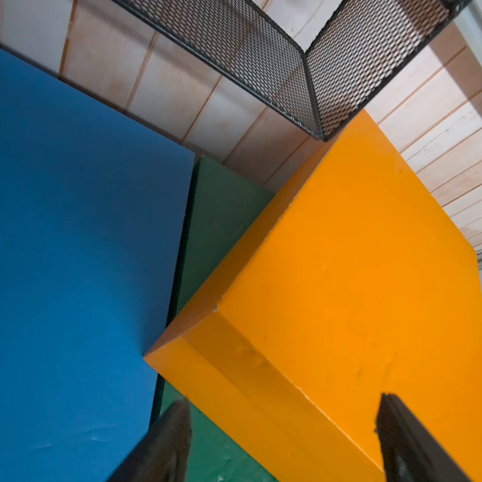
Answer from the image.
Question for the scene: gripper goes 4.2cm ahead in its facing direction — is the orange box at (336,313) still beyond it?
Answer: Yes.
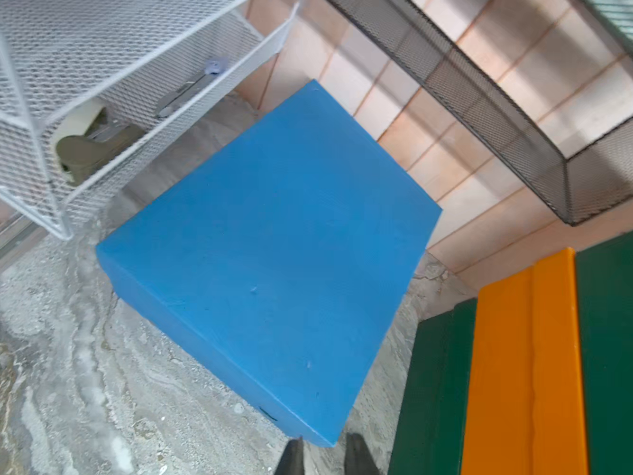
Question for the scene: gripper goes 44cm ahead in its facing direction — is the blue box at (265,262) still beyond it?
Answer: No.
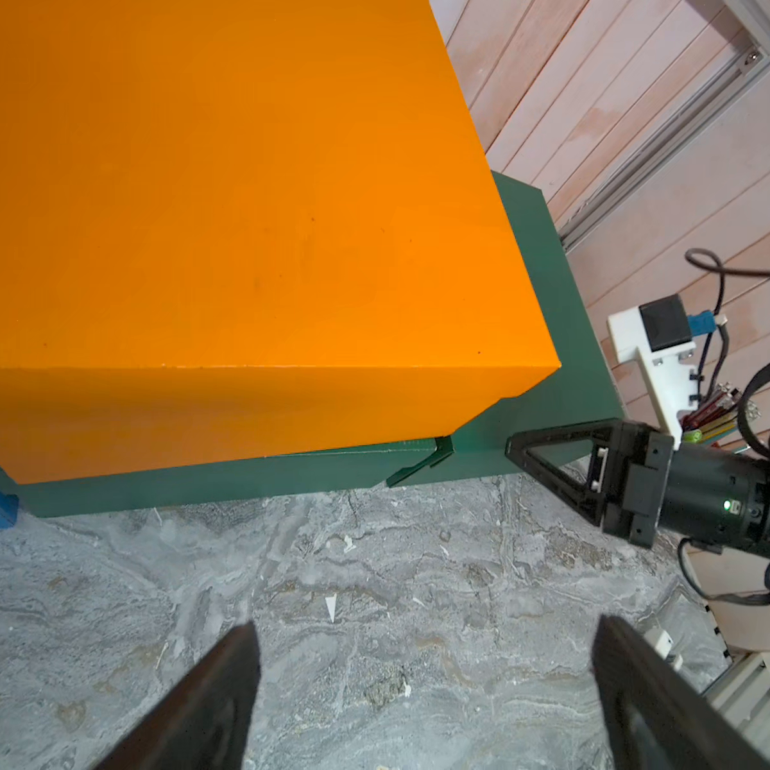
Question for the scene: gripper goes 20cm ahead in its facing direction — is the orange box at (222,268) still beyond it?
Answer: No.
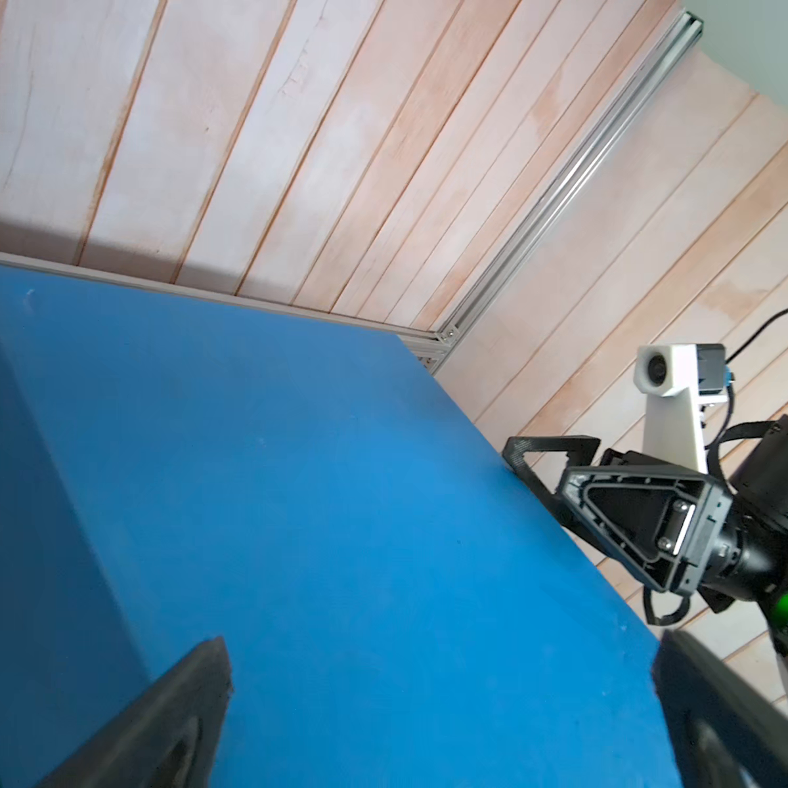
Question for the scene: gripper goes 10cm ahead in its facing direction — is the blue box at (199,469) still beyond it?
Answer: No.
